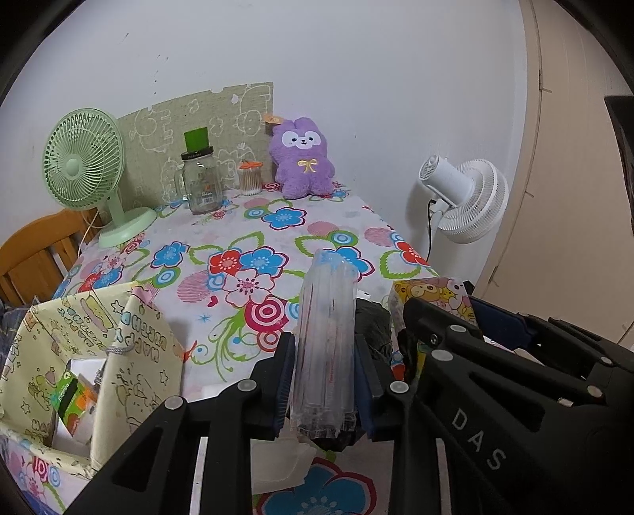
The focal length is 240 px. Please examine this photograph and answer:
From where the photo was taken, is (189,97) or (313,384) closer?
(313,384)

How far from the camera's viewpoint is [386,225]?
0.43m

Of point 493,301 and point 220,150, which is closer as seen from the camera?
point 220,150

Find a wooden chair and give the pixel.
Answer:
(36, 254)

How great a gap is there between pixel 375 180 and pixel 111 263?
747mm

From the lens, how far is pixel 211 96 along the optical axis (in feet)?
1.42

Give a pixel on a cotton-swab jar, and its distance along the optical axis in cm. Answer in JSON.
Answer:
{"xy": [251, 178], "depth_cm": 53.0}

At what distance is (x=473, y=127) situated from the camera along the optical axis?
0.65 m

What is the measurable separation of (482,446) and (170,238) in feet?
1.66

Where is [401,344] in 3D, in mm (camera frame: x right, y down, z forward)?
(50, 41, 138)

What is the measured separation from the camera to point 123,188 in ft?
1.58

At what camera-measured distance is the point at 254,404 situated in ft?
0.24

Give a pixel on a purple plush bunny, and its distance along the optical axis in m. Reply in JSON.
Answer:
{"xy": [301, 159], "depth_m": 0.493}

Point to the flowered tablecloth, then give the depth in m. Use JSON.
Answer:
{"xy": [277, 238], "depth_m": 0.391}

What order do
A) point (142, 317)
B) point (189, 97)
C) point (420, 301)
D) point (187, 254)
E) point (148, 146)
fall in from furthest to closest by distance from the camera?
point (148, 146)
point (189, 97)
point (187, 254)
point (142, 317)
point (420, 301)

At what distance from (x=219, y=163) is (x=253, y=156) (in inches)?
3.65

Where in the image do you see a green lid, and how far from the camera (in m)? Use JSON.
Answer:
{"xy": [196, 140], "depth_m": 0.394}

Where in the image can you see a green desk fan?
[85, 166]

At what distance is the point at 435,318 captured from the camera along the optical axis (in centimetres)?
10.4

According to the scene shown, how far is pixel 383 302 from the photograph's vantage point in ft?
0.91

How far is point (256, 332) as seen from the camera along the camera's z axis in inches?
9.65

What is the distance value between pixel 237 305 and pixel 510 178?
125.3 centimetres

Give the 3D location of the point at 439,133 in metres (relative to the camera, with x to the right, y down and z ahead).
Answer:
(0.408, -0.489, 0.652)
